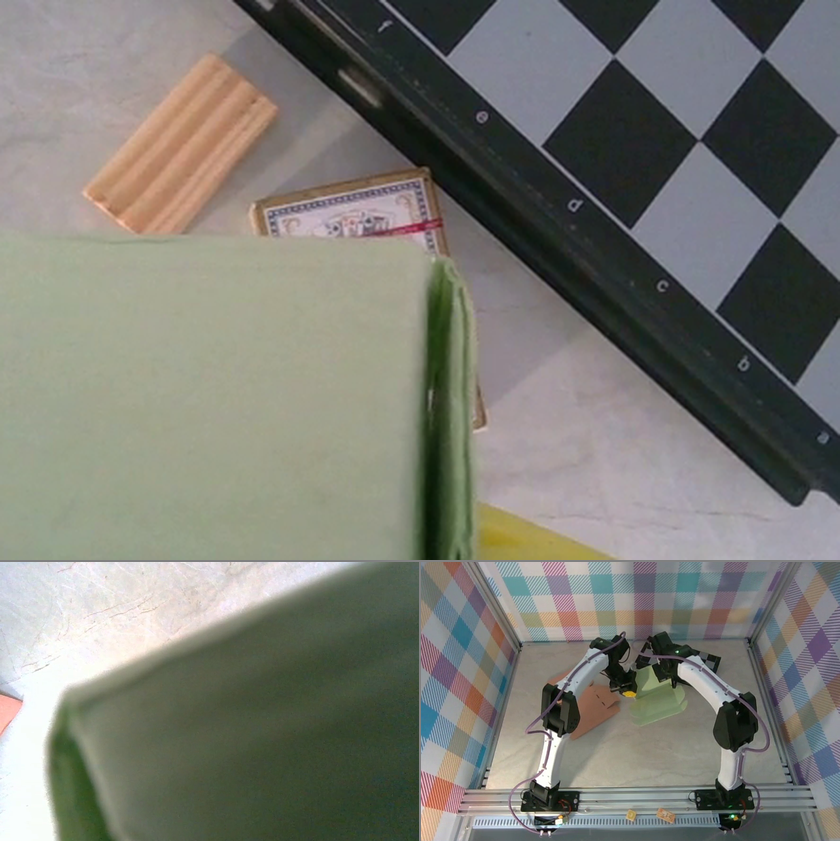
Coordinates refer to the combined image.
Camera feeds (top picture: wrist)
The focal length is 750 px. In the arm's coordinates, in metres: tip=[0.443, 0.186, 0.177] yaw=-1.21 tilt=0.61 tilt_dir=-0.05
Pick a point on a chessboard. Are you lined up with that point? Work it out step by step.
Chessboard: at (621, 51)
Where the gripper would land if lowered vertically: (297, 426)
Gap right in the image ≈ 0.102 m
Gap up in the image ≈ 0.114 m
Image right, in the arm's axes = (cos(yaw), sin(yaw)) = (cos(-1.21), sin(-1.21)) = (0.353, -0.936)
Image up, in the arm's axes = (-sin(yaw), cos(yaw)) = (0.936, 0.353)
Move = gap right × image right + gap up × image up = 0.102 × (0.353, -0.936) + 0.114 × (0.936, 0.353) = (0.143, -0.055) m
New position = tip + move = (0.443, 0.186) + (0.143, -0.055) = (0.586, 0.131) m
Length of the move = √(0.143² + (-0.055)²) = 0.153 m
Lined up (within 0.02 m)? 0.153 ≥ 0.02, so no
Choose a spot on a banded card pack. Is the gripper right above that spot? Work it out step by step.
Banded card pack: at (356, 209)
Where the gripper would land if lowered vertically: (297, 426)
Gap right in the image ≈ 0.020 m
Gap up in the image ≈ 0.065 m
Image right, in the arm's axes = (cos(yaw), sin(yaw)) = (cos(-1.21), sin(-1.21)) = (0.353, -0.936)
Image up, in the arm's axes = (-sin(yaw), cos(yaw)) = (0.936, 0.353)
Move = gap right × image right + gap up × image up = 0.020 × (0.353, -0.936) + 0.065 × (0.936, 0.353) = (0.068, 0.004) m
New position = tip + move = (0.443, 0.186) + (0.068, 0.004) = (0.511, 0.190) m
Length of the move = √(0.068² + 0.004²) = 0.068 m
Lined up (within 0.02 m)? 0.068 ≥ 0.02, so no
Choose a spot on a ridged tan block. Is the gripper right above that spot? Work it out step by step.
Ridged tan block: at (184, 144)
Where the gripper would land if lowered vertically: (297, 426)
Gap right in the image ≈ -0.033 m
Gap up in the image ≈ 0.085 m
Image right, in the arm's axes = (cos(yaw), sin(yaw)) = (cos(-1.21), sin(-1.21)) = (0.353, -0.936)
Image up, in the arm's axes = (-sin(yaw), cos(yaw)) = (0.936, 0.353)
Move = gap right × image right + gap up × image up = -0.033 × (0.353, -0.936) + 0.085 × (0.936, 0.353) = (0.068, 0.061) m
New position = tip + move = (0.443, 0.186) + (0.068, 0.061) = (0.511, 0.247) m
Length of the move = √(0.068² + 0.061²) = 0.091 m
Lined up (within 0.02 m)? 0.091 ≥ 0.02, so no
